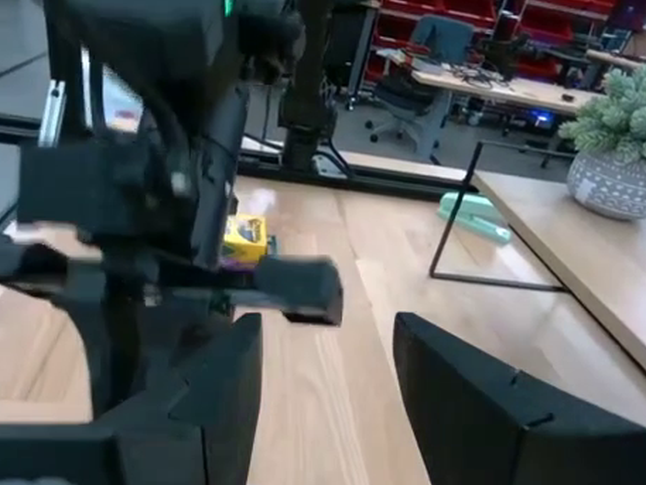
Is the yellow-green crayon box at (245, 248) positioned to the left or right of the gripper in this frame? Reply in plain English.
With the gripper as reference, the yellow-green crayon box at (245, 248) sits to the left.

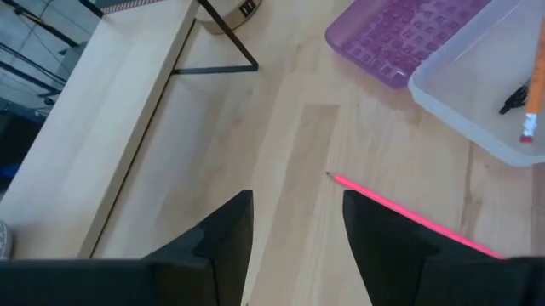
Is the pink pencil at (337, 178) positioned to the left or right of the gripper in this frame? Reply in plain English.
With the gripper as reference, the pink pencil at (337, 178) sits to the right.

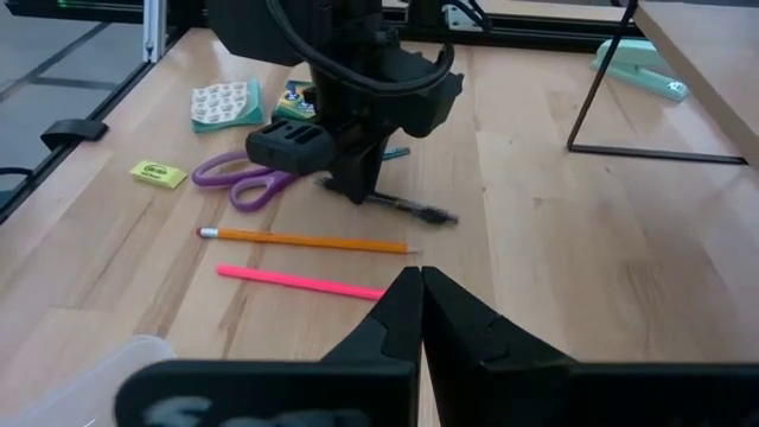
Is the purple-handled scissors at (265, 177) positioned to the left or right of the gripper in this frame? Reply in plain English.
With the gripper as reference, the purple-handled scissors at (265, 177) sits to the left.

